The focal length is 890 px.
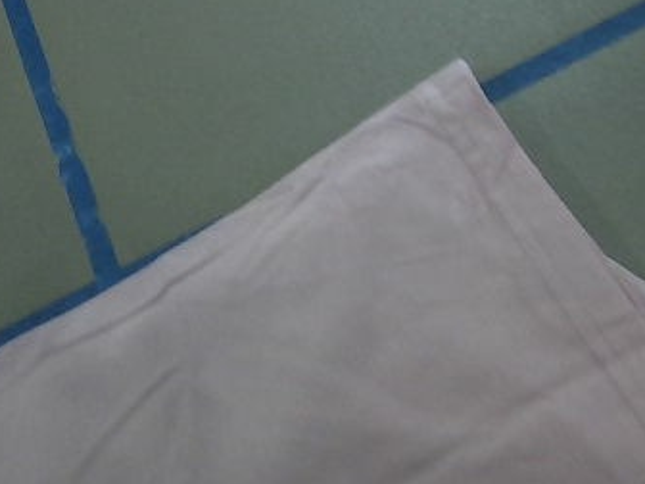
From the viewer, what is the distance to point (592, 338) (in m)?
0.283

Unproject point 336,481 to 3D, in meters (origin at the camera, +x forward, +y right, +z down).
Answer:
(0.289, 0.005, 0.075)

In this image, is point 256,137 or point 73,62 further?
point 73,62

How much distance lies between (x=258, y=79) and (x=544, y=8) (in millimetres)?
113

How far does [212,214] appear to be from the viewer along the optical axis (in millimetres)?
331

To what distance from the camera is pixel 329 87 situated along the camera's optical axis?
0.336m

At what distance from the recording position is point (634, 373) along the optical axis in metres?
0.277

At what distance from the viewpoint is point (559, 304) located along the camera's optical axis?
289mm

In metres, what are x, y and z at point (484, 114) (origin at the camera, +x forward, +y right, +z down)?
(0.317, 0.059, -0.046)

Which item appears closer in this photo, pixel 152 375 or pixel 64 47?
pixel 152 375

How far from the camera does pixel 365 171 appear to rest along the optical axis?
1.052 ft

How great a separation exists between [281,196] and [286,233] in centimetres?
1.5

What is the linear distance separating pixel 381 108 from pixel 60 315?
13.8 centimetres

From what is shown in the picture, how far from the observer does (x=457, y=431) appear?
0.285m

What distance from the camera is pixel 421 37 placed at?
1.093ft

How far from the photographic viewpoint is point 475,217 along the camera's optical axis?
1.002 ft

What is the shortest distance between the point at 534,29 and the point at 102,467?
0.709 feet

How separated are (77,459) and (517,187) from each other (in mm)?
175

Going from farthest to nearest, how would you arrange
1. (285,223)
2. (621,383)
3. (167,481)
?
(285,223) → (167,481) → (621,383)

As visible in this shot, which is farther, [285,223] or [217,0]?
[217,0]

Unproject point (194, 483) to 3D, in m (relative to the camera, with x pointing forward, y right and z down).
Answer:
(0.298, -0.041, 0.077)

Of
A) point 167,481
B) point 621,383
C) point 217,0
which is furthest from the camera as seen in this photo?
point 217,0

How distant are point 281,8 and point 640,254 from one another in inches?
6.65
